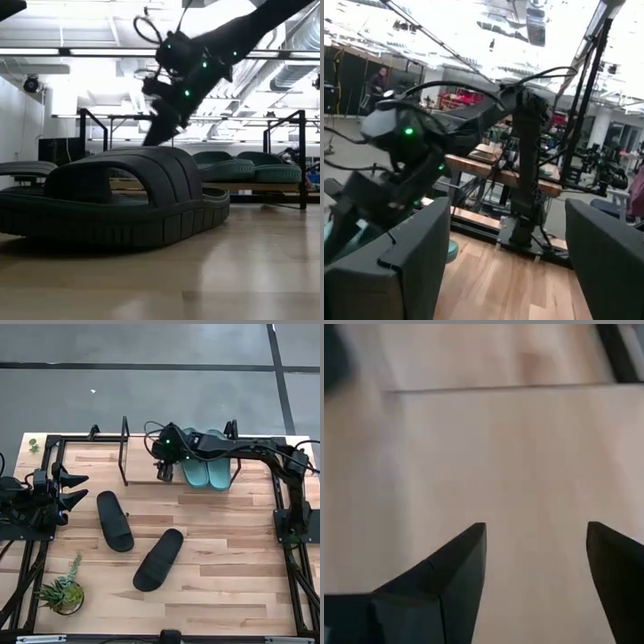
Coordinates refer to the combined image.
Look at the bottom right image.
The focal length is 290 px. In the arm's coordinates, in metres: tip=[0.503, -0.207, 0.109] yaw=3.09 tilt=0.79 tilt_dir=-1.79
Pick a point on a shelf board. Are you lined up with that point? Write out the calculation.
Shelf board: at (517, 439)
Spot straight below the gripper: (511, 560)
Offset right in the image ~ 0.003 m
Offset up in the image ~ 0.079 m
Image right, in the arm's axes = (cos(yaw), sin(yaw)) = (cos(3.09), sin(3.09)) = (-0.999, 0.052)
Image up, in the arm's axes = (-sin(yaw), cos(yaw)) = (-0.052, -0.999)
Move = offset right * image right + offset up * image up = 0.003 * (-0.999, 0.052) + 0.079 * (-0.052, -0.999) = (-0.007, -0.079) m
New position = tip + move = (0.503, -0.207) + (-0.007, -0.079) = (0.496, -0.286) m
Distance to move = sqrt((-0.007)**2 + (-0.079)**2) = 0.079 m
Lined up (within 0.02 m)? 0.079 >= 0.02, so no
